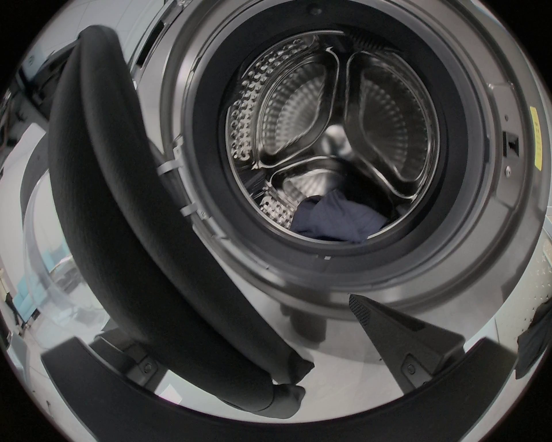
(1) Estimate depth: point column 271, row 297.
Solution: 24.7 cm
(2) At what distance from the camera does point column 390, row 135 appear?
Solution: 27.0 cm
(3) Compute the depth of point column 171, row 124 in camera coordinates.
Solution: 17.7 cm
